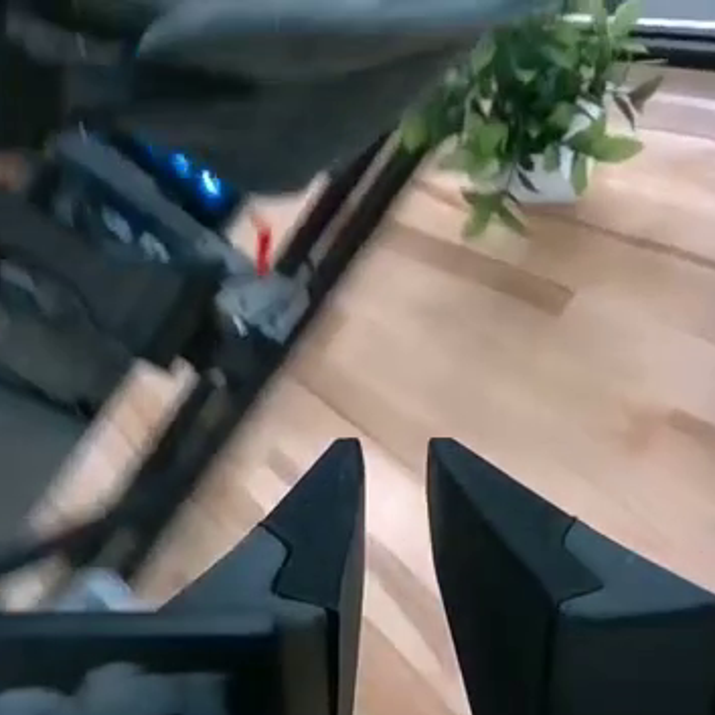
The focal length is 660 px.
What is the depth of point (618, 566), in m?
0.07
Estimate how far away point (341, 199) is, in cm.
61.3
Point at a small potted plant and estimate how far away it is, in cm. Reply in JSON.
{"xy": [523, 100], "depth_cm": 40.5}
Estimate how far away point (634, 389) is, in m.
0.40
